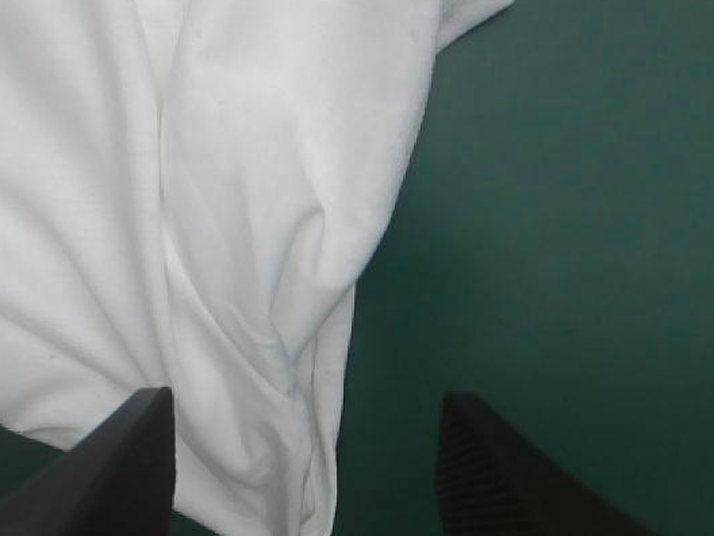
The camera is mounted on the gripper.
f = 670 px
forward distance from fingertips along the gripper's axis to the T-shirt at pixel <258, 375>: 8.3 centimetres
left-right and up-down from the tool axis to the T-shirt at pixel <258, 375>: 1.4 centimetres left and 3.6 centimetres down
